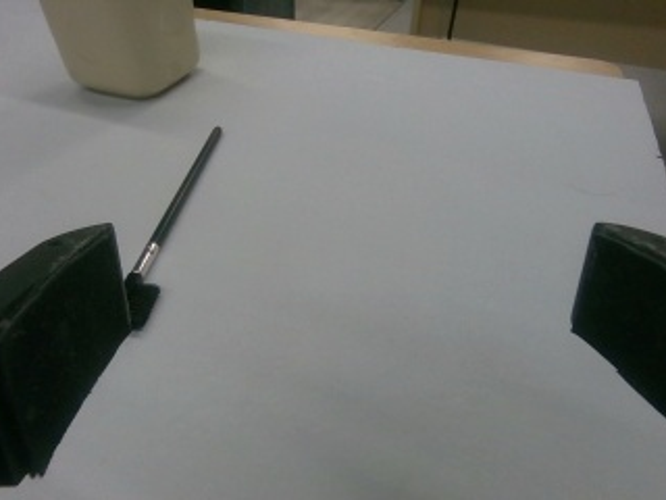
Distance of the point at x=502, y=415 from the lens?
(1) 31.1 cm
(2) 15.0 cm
(2) 15.0 cm
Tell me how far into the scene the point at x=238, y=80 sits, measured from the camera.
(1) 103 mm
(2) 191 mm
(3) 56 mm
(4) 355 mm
(4) 355 mm
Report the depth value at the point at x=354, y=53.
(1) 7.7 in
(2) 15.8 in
(2) 15.8 in
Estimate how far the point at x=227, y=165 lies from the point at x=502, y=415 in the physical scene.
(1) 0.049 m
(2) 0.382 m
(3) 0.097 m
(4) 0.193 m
(4) 0.193 m
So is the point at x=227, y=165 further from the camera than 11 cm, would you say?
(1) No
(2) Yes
(2) Yes
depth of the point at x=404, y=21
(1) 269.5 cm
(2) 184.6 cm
(1) 269.5 cm
